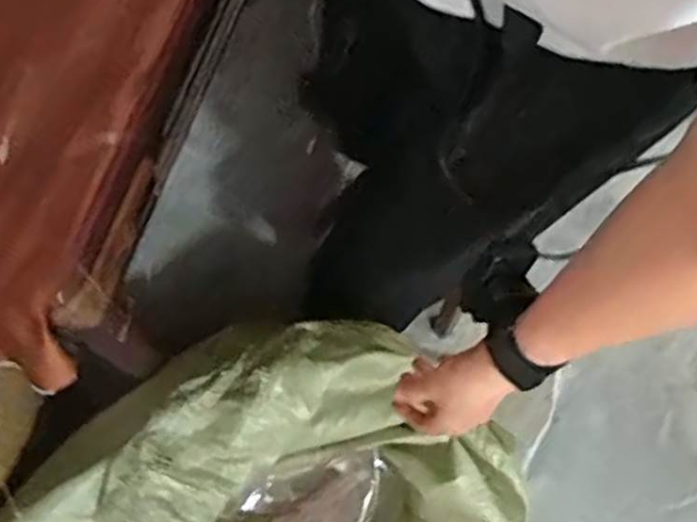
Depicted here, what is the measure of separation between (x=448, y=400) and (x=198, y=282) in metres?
0.819

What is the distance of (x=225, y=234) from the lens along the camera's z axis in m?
1.336

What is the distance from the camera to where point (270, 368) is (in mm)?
785

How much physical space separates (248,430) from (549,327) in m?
0.420

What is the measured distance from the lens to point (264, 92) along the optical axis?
1360mm

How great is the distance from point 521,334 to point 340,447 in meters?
0.395

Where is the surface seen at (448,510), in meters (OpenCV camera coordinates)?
(0.106, 0.268, 0.773)

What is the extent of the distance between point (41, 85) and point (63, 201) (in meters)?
0.082

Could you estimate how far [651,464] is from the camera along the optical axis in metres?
1.248

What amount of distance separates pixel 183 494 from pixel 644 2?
68.2 centimetres

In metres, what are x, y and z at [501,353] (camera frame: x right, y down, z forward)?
(0.101, 0.065, 0.506)

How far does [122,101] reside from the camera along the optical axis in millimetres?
463

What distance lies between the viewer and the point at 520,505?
0.761 meters

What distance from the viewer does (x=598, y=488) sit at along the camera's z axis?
1.244 metres

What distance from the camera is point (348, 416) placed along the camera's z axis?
0.796m

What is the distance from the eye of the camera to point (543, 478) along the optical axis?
1246mm

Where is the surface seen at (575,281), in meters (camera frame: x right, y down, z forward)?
(0.132, 0.014, 0.454)

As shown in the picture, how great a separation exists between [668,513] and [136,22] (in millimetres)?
1147
